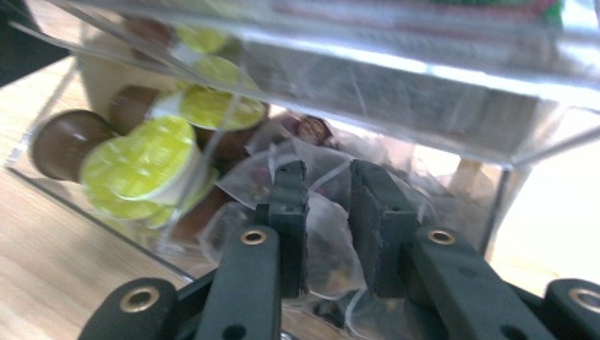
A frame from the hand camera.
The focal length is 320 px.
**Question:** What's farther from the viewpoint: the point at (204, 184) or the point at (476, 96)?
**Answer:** the point at (204, 184)

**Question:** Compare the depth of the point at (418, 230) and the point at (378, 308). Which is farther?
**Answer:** the point at (378, 308)

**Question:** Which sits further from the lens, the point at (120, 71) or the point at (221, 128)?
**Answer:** the point at (120, 71)

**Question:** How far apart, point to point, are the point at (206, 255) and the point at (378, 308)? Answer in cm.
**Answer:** 10.1 centimeters

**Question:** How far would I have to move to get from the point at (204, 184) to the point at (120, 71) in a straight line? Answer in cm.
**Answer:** 12.0 centimeters

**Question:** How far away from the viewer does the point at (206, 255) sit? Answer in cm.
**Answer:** 18.0 centimeters

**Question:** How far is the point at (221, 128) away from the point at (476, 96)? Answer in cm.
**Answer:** 12.9 centimeters

